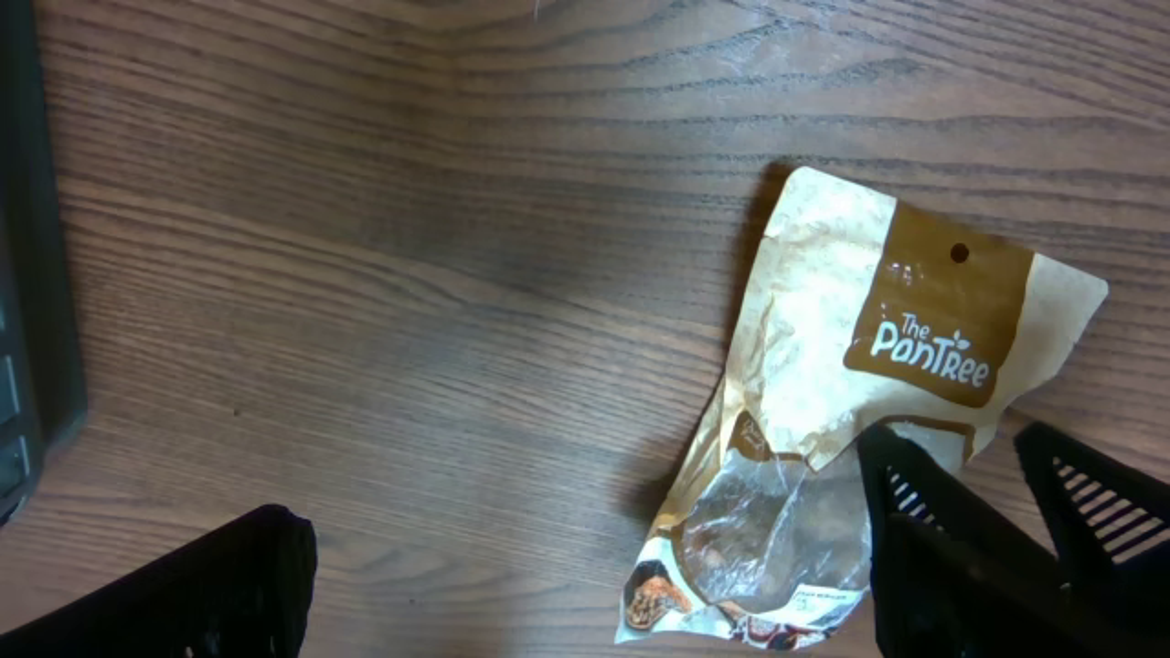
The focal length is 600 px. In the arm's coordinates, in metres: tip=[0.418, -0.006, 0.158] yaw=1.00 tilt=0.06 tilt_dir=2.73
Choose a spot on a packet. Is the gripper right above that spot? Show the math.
Packet: at (911, 320)
Spot straight below the gripper: (590, 259)
Error right in the picture ≈ 0.127 m
Error up in the picture ≈ -0.017 m
Picture right, in the arm's axes = (cos(yaw), sin(yaw)) = (cos(1.00), sin(1.00)) = (0.540, 0.841)
Picture up, in the arm's axes = (-sin(yaw), cos(yaw)) = (-0.841, 0.540)
Move = error right * picture right + error up * picture up = 0.127 * (0.540, 0.841) + (-0.017) * (-0.841, 0.540) = (0.083, 0.098) m
New position = tip + move = (0.418, -0.006) + (0.083, 0.098) = (0.501, 0.092) m
Distance to move = sqrt(0.083^2 + 0.098^2) = 0.128 m
Lined up (within 0.02 m)? 0.128 >= 0.02, so no
